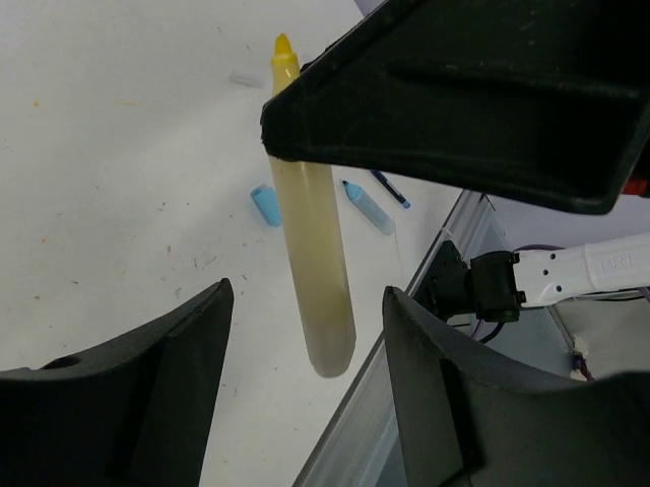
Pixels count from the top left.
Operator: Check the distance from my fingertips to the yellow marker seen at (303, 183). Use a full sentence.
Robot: The straight-line distance between the gripper tips and the yellow marker seen at (303, 183) is 5.3 cm.
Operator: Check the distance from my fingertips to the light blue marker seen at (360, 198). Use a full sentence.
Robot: The straight-line distance between the gripper tips and the light blue marker seen at (360, 198) is 38.3 cm.
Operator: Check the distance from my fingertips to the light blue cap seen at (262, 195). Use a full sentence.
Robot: The straight-line distance between the gripper tips and the light blue cap seen at (262, 195) is 28.5 cm.
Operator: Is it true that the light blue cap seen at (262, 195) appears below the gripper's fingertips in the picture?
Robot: No.
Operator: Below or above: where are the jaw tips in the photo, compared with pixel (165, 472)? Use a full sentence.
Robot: In the photo, the jaw tips are above pixel (165, 472).
